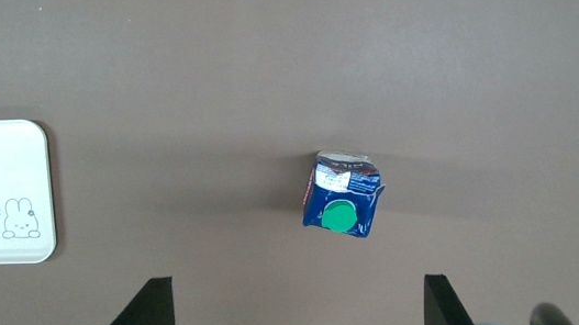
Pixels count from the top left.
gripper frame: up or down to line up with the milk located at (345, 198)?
Down.
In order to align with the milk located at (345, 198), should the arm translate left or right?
Right.
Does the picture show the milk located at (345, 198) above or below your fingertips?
Above.
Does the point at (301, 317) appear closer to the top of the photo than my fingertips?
No.
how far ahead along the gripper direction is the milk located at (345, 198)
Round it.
About 25 centimeters.
